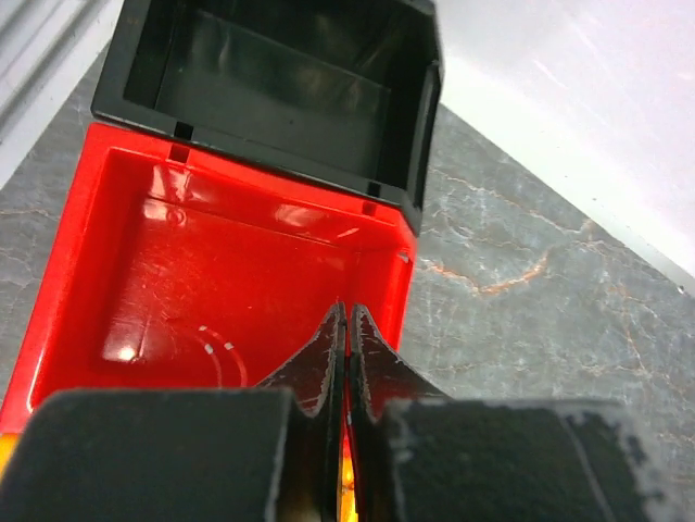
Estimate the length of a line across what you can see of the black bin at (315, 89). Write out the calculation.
Physical size ~ 18.2 cm
Edge pixels: (119, 17), (433, 119)
Size in pixels = sqrt((433 - 119)**2 + (119 - 17)**2) = 330 px
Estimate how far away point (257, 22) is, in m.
0.260
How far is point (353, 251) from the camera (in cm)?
27.9
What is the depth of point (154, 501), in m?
0.029
